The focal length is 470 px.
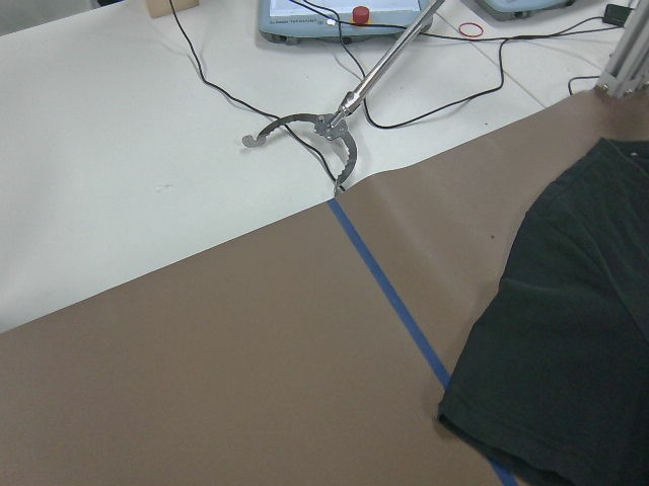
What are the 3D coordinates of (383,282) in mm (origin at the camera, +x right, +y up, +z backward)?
(54, -34, -437)

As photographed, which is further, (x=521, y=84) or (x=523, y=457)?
(x=521, y=84)

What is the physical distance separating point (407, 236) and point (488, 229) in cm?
8.2

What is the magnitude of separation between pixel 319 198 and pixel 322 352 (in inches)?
10.50

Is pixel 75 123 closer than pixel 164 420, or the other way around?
pixel 164 420

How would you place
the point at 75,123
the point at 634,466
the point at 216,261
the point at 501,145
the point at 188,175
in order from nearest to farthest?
the point at 634,466 < the point at 216,261 < the point at 501,145 < the point at 188,175 < the point at 75,123

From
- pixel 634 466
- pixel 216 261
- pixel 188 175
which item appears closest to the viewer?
pixel 634 466

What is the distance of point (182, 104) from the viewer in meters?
0.728

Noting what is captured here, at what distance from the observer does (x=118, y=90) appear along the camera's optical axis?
74.7 centimetres

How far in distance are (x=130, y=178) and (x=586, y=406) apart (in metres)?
0.589

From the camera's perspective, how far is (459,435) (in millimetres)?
364

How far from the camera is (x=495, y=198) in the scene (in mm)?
489

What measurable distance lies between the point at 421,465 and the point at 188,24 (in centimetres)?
81.0

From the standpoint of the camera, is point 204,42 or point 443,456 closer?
point 443,456

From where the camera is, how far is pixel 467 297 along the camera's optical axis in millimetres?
429

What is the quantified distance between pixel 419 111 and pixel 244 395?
1.659 ft

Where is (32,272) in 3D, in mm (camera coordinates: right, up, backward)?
(-351, -33, -566)

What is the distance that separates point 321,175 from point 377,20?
320mm

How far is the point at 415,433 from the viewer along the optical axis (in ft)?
1.201

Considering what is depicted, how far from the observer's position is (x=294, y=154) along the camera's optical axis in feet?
2.185

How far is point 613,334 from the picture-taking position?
40.1cm

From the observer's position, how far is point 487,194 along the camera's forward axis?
0.491m

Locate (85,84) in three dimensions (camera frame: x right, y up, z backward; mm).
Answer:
(-385, 260, -757)
